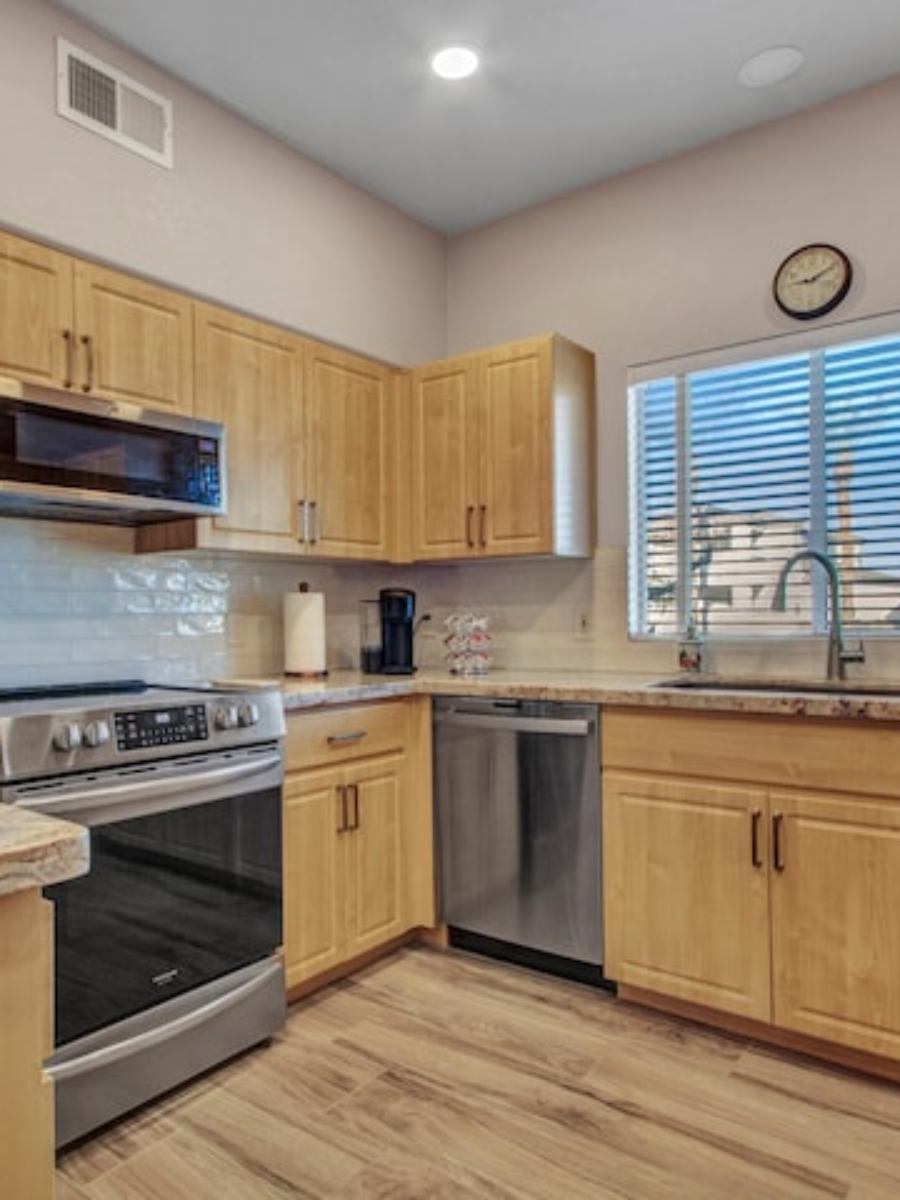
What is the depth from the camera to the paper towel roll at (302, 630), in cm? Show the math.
Edges: (305, 582), (304, 678)
Real size across the line of sight ≈ 34.9 cm
Apparent size = √((305 − 304)² + (678 − 582)²) = 96 px
Focal length ≈ 860 px
Distance = focal length × real size / apparent size = 860 × 34.9 / 96 = 312.6 cm
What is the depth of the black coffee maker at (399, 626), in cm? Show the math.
Edges: (397, 587), (397, 675)
Real size across the line of sight ≈ 34.5 cm
Apparent size = 675 − 587 = 88 px
Distance = focal length × real size / apparent size = 860 × 34.5 / 88 = 337.2 cm
